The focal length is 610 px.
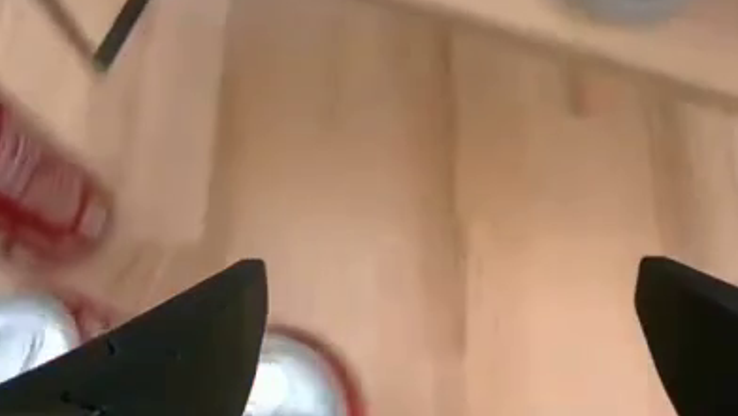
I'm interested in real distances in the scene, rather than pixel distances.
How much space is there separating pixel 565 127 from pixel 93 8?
0.30 metres

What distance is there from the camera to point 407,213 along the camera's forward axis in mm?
340

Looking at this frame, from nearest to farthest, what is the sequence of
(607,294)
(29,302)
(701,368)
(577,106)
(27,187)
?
1. (701,368)
2. (29,302)
3. (27,187)
4. (607,294)
5. (577,106)

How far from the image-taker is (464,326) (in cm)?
32.1

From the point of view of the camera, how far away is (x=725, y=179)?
0.34 meters

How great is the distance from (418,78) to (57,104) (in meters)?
0.21

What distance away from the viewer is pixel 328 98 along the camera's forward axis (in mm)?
362

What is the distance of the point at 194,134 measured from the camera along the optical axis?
354 millimetres

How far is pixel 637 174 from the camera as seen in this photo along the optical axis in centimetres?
34.6

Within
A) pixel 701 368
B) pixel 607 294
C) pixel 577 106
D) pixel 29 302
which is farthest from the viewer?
pixel 577 106

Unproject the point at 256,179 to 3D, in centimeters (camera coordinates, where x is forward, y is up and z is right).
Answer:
(34.6, 1.6, -6.2)

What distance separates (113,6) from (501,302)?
0.968 ft

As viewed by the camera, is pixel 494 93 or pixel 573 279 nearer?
pixel 573 279

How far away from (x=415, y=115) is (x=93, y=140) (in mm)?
185

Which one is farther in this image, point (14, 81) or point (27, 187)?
point (14, 81)

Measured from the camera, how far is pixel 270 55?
0.37 m

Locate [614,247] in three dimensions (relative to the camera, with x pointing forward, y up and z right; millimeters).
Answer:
(333, -22, 137)

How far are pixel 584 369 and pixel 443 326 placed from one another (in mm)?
76

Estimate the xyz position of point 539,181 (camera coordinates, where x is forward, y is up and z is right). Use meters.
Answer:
(0.345, 0.015, 0.098)

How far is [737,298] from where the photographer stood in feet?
0.27

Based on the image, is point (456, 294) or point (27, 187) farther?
point (456, 294)

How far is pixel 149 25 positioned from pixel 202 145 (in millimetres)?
91

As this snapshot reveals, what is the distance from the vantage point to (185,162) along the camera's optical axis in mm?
349
